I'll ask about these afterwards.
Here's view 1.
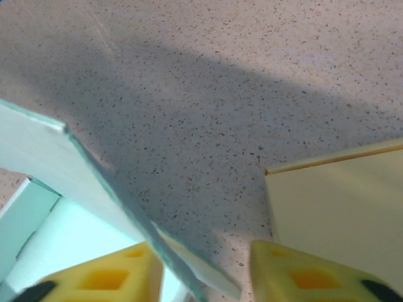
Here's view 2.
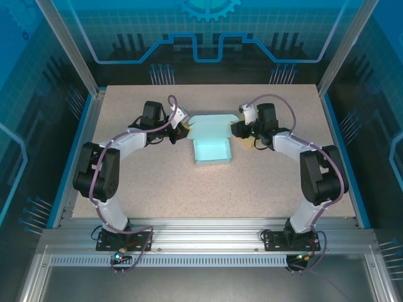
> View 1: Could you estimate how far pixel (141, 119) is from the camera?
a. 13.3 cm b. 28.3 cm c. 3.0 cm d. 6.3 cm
b.
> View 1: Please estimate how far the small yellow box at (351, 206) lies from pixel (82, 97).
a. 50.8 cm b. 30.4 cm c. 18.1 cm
b.
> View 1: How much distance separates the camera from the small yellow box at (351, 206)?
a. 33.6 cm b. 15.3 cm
b.
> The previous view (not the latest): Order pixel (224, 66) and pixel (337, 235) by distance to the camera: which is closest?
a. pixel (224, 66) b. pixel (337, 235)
b.
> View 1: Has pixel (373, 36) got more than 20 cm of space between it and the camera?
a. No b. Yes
b.
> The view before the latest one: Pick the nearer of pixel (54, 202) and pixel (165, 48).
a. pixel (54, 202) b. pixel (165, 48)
a.
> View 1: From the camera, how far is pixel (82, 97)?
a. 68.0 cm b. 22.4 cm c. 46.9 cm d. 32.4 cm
d.
